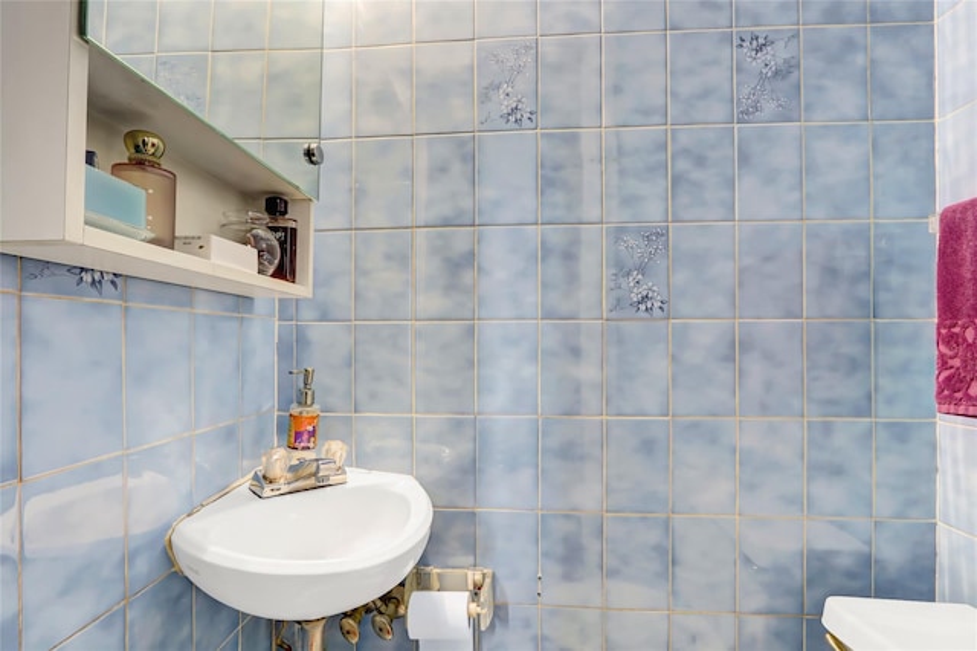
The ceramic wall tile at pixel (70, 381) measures 4.8 inches across.
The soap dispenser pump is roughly 2.2 inches across.
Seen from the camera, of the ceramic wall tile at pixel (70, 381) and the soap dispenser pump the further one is the soap dispenser pump.
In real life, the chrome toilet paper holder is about 6.6 inches long.
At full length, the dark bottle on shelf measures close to 5.8 inches.
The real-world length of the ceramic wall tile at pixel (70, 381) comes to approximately 7.8 inches.
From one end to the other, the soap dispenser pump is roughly 5.9 inches.
